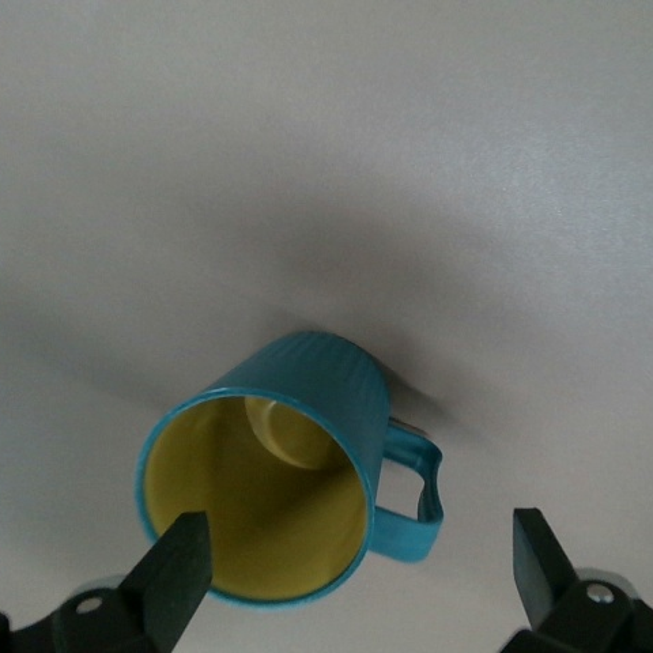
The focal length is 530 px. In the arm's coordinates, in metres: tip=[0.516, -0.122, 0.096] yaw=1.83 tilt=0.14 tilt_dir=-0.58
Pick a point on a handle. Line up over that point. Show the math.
Handle: at (403, 538)
Where the gripper would land: (366, 504)
Error right in the image ≈ 0.010 m
Error up in the image ≈ -0.026 m
Image right, in the arm's axes = (cos(yaw), sin(yaw)) = (cos(1.83), sin(1.83)) = (-0.256, 0.967)
Image up, in the arm's axes = (-sin(yaw), cos(yaw)) = (-0.967, -0.256)
Move = error right * image right + error up * image up = 0.010 * (-0.256, 0.967) + (-0.026) * (-0.967, -0.256) = (0.023, 0.016) m
Target = tip + move = (0.516, -0.122) + (0.023, 0.016) = (0.539, -0.106) m
Length of the move = sqrt(0.023^2 + 0.016^2) = 0.028 m
Lined up already (within 0.02 m)? 0.028 >= 0.02, so no
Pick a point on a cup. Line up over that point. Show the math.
Cup: at (276, 449)
Where the gripper would land: (366, 504)
Error right in the image ≈ -0.059 m
Error up in the image ≈ -0.021 m (measured in the arm's xy plane; from this camera angle, the point appears above the landing spot)
Image right, in the arm's axes = (cos(yaw), sin(yaw)) = (cos(1.83), sin(1.83)) = (-0.256, 0.967)
Image up, in the arm's axes = (-sin(yaw), cos(yaw)) = (-0.967, -0.256)
Move = error right * image right + error up * image up = -0.059 * (-0.256, 0.967) + (-0.021) * (-0.967, -0.256) = (0.035, -0.052) m
Target = tip + move = (0.516, -0.122) + (0.035, -0.052) = (0.551, -0.174) m
Length of the move = sqrt(0.035^2 + (-0.052)^2) = 0.063 m
Lined up already (within 0.02 m)? 0.063 >= 0.02, so no
